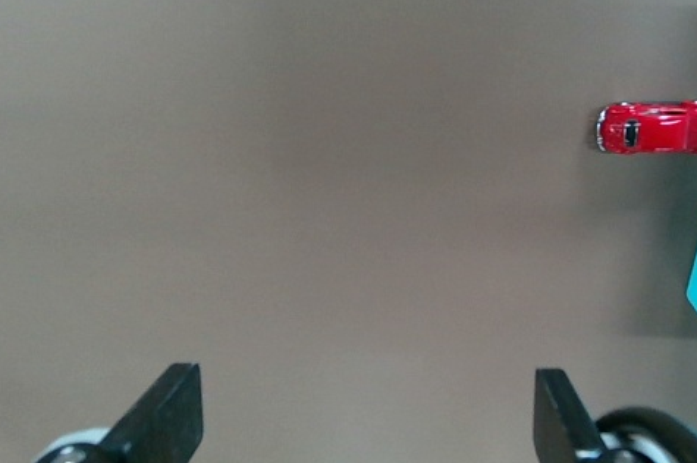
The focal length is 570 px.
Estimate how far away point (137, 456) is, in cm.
11.5
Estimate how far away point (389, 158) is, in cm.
53.0
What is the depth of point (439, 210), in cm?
54.7
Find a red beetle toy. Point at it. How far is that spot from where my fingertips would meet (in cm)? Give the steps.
Where the fingertips would meet: at (372, 378), depth ~ 16.4 cm
Red beetle toy: at (630, 126), depth ~ 50.8 cm
Forward = object depth - fingertip depth = 50.8 - 16.4 = 34.4 cm
Right of the fingertips ~ 20.8 cm
Down from the fingertips ~ -10.1 cm
Total distance = sqrt(forward**2 + right**2 + down**2) = sqrt(34.4**2 + 20.8**2 + (-10.1)**2) = 41.4 cm
